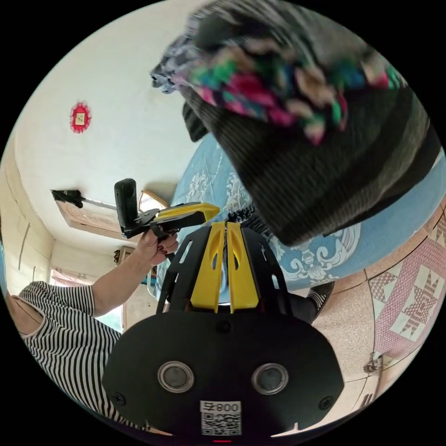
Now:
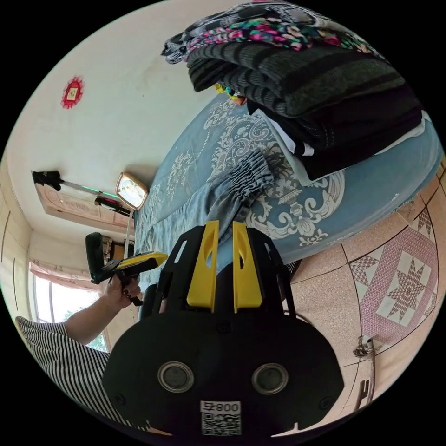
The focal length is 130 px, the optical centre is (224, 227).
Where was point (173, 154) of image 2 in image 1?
[190, 172]
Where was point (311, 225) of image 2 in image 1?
[322, 272]
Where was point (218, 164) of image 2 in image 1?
[232, 192]
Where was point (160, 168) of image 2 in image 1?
[179, 186]
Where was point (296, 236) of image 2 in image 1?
[307, 280]
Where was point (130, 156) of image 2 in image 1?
[149, 175]
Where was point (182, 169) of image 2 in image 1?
[199, 190]
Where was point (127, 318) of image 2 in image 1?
hidden
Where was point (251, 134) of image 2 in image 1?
hidden
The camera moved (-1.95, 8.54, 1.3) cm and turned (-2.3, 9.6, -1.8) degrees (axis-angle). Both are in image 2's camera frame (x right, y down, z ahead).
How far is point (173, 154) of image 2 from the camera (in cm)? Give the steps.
Same point in image 1: (190, 172)
Lens distortion: too large to triangulate
Depth by eye ≈ 92.2 cm
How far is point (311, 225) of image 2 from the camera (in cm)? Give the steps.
Same point in image 1: (322, 272)
Lens distortion: too large to triangulate
Depth by eye ≈ 21.7 cm
